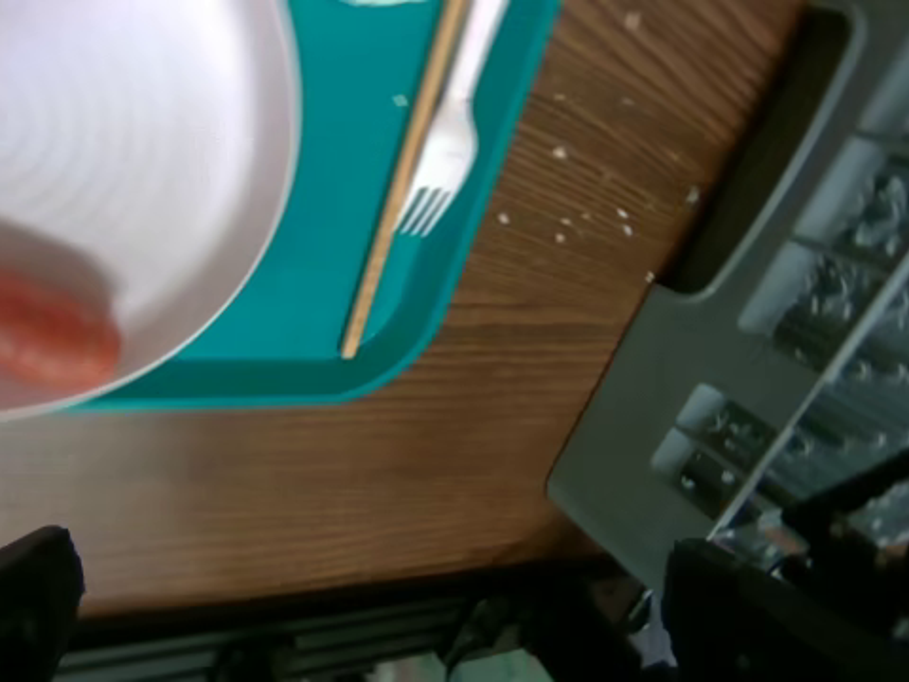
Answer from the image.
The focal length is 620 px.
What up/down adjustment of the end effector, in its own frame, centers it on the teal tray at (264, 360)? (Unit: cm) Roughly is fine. 5 cm down
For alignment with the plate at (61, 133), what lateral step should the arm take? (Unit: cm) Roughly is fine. 9 cm to the left
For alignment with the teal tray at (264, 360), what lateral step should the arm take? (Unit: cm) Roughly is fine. 5 cm to the left
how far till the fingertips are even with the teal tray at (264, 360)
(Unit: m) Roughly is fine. approx. 0.16 m
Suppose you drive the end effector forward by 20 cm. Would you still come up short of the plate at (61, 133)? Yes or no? no
